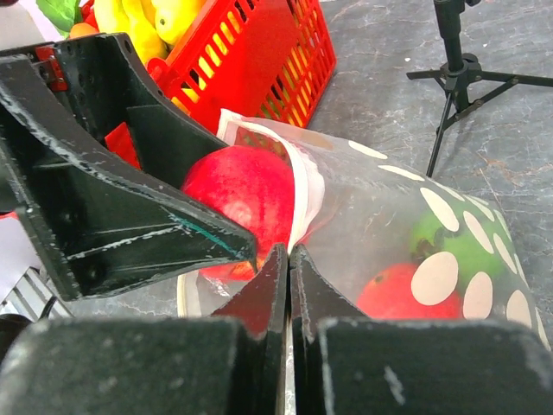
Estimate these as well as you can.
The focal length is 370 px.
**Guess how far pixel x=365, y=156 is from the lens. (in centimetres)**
22 centimetres.

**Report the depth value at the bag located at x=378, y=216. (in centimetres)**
18 centimetres.

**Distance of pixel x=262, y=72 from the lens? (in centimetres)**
43 centimetres.

